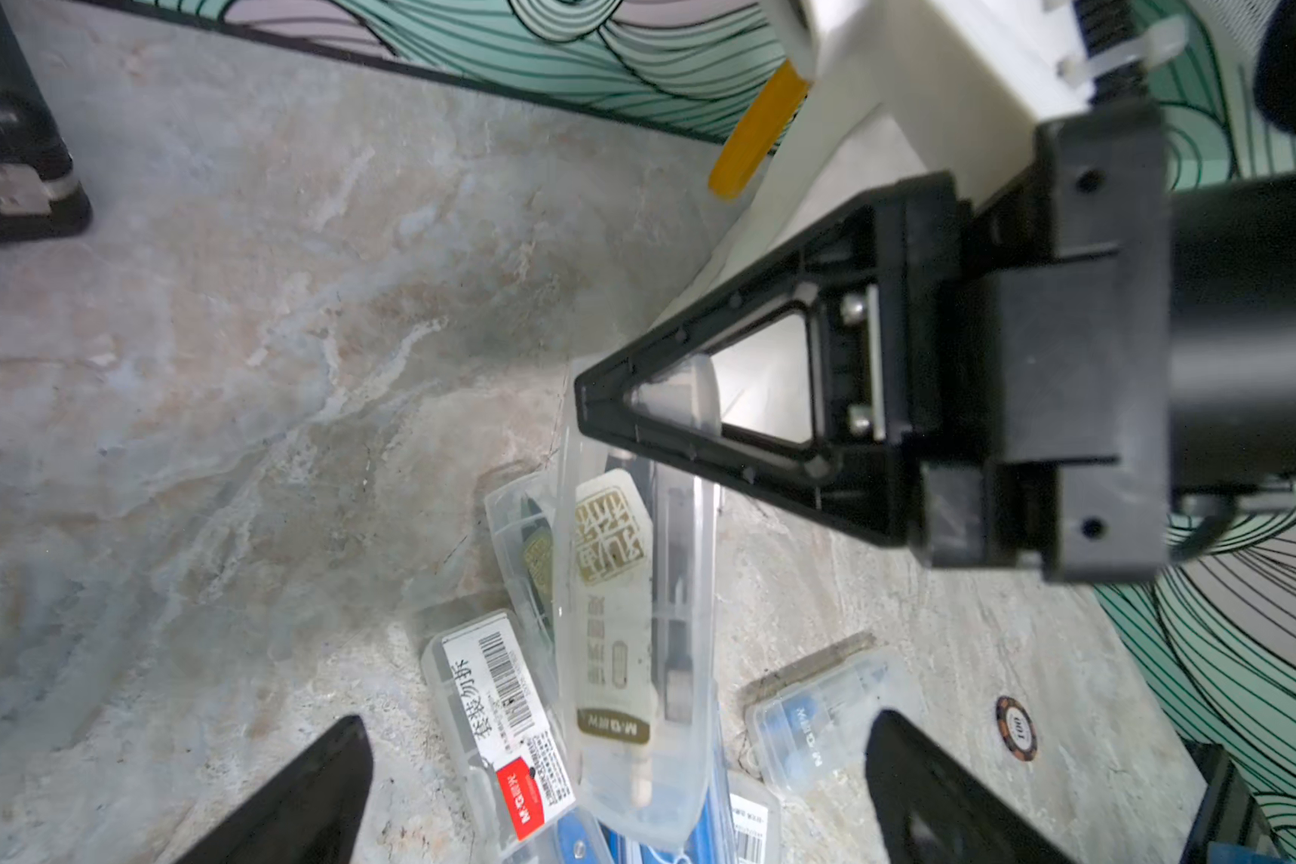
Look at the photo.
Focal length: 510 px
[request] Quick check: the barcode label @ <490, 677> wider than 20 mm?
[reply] yes
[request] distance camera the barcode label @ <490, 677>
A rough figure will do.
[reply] ~216 mm
